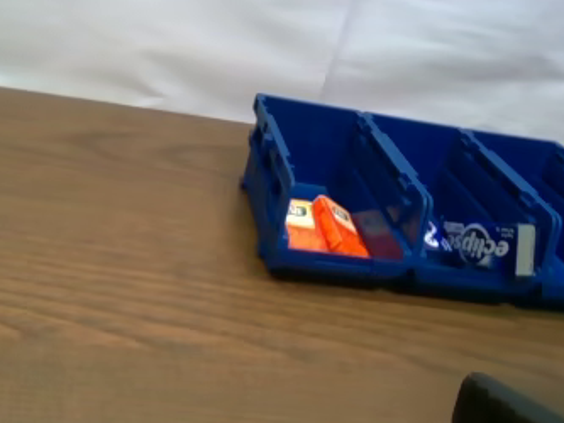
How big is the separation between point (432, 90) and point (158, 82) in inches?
11.97

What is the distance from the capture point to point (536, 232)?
1.430 ft

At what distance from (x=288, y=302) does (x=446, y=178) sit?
225 mm

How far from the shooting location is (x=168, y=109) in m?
0.60

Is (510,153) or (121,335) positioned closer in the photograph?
(121,335)

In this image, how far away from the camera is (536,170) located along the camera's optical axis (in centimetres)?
56.2

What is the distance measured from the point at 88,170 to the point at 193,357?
21.8cm

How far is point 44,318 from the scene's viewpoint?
1.019 feet

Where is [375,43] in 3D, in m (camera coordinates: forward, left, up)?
(0.601, -0.094, 0.177)

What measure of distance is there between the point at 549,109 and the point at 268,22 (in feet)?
1.14

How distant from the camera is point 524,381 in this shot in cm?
39.5

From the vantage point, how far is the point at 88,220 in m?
0.40

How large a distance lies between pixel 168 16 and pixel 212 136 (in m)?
0.13

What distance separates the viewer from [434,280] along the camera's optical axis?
423 millimetres

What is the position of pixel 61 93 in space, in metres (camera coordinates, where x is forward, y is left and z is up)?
(0.566, 0.240, 0.129)

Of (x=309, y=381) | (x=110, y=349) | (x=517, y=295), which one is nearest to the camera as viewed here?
(x=110, y=349)

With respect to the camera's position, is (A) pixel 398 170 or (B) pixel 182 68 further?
(B) pixel 182 68

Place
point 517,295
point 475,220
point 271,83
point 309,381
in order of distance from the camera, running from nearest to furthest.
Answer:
point 309,381, point 517,295, point 475,220, point 271,83

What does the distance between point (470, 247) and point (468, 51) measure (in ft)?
0.91

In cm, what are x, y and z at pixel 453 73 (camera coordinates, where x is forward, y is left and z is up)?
(64.0, -18.2, 15.1)

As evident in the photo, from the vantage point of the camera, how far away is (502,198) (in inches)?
18.48

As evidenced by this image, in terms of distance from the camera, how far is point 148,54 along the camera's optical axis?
0.56 m

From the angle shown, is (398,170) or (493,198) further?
(493,198)
